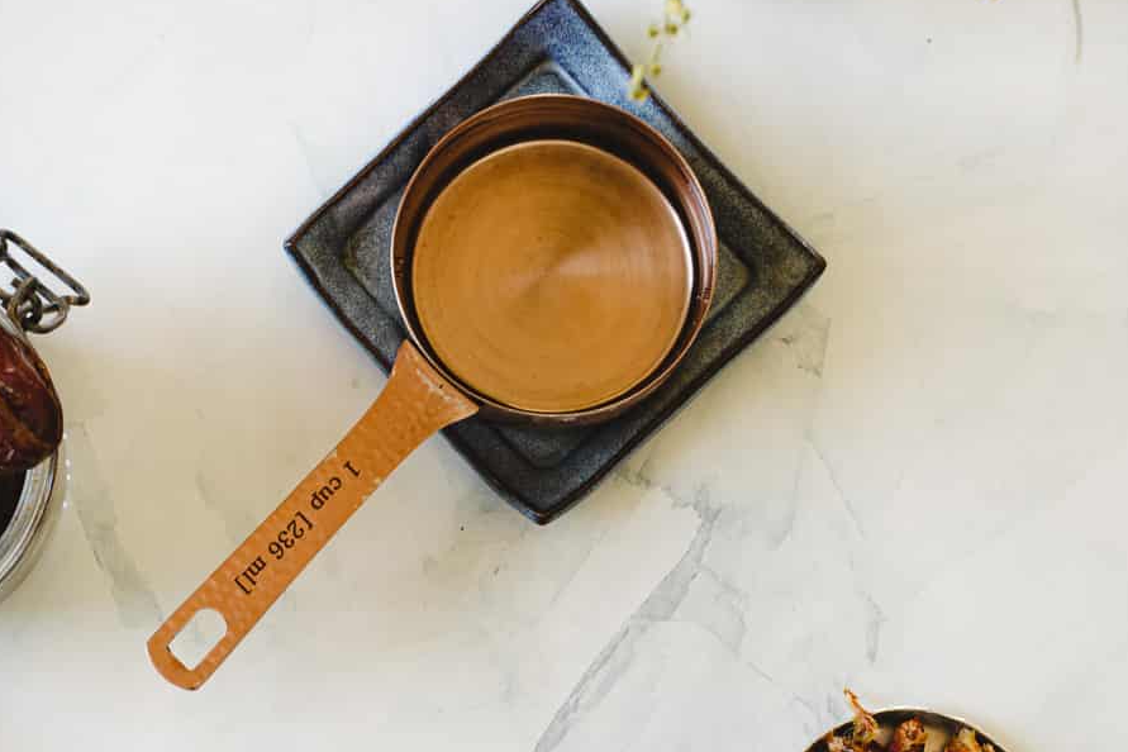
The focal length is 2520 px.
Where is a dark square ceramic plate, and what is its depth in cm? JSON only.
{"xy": [605, 76], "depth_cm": 69.2}
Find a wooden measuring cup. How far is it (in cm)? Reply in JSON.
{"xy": [428, 369], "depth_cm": 66.2}
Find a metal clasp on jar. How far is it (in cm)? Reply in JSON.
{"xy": [29, 275], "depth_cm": 68.3}
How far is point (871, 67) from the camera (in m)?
0.714
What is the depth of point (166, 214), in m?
0.714
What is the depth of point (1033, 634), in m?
0.717
